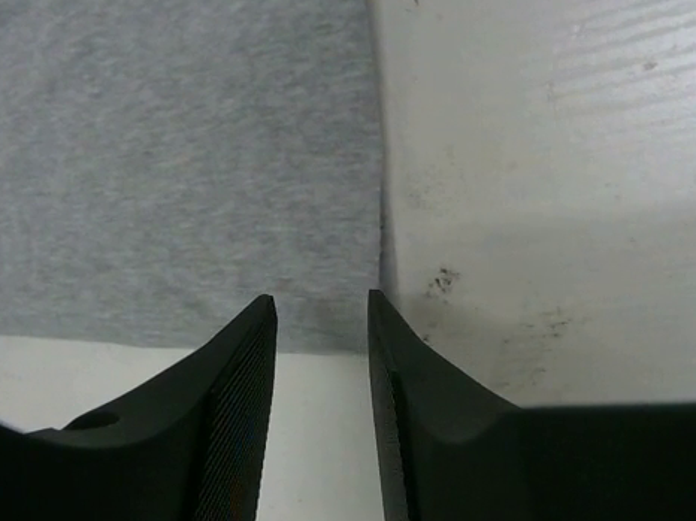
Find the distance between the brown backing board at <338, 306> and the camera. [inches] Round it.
brown backing board not found
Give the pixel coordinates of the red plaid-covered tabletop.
no red plaid-covered tabletop visible
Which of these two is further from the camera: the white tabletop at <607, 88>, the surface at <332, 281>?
surface at <332, 281>
